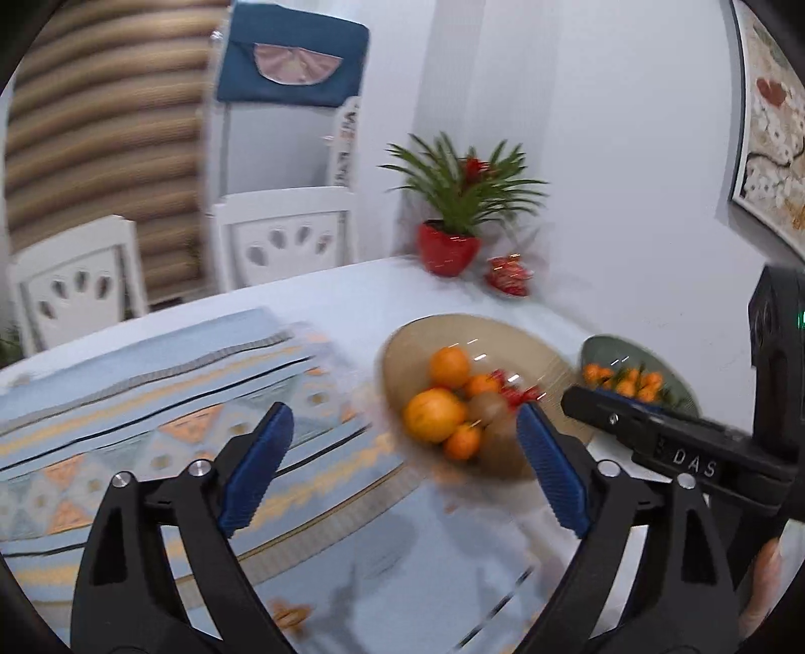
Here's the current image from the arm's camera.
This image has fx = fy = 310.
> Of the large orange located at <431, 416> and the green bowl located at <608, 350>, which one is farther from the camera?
green bowl
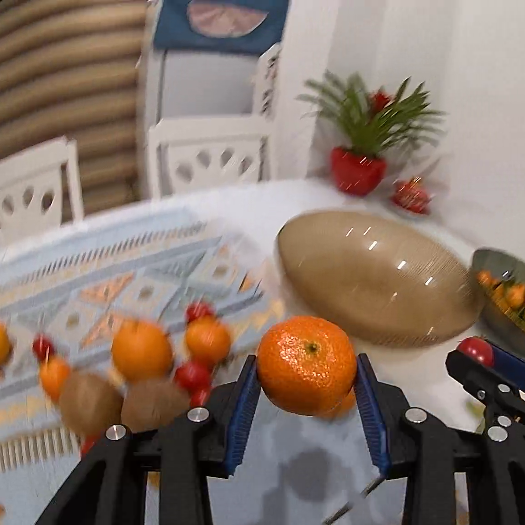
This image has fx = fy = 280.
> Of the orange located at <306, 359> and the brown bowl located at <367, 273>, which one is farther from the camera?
brown bowl
